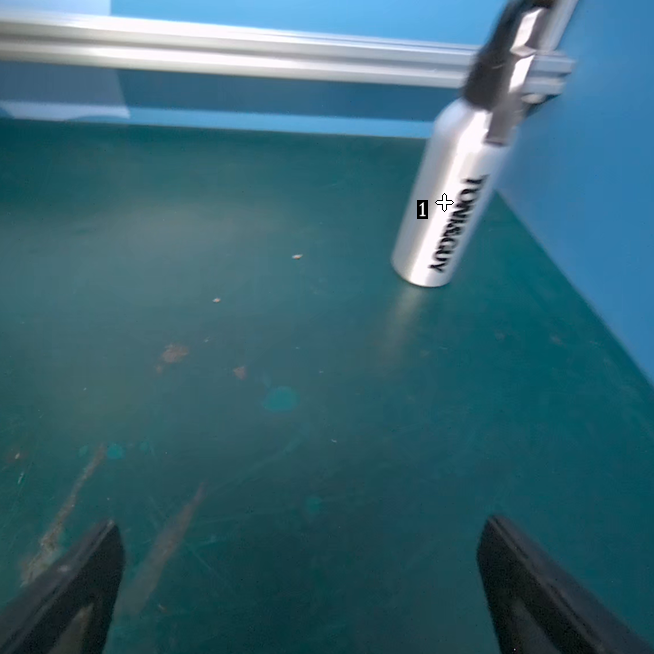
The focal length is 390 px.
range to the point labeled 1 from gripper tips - 234 mm.
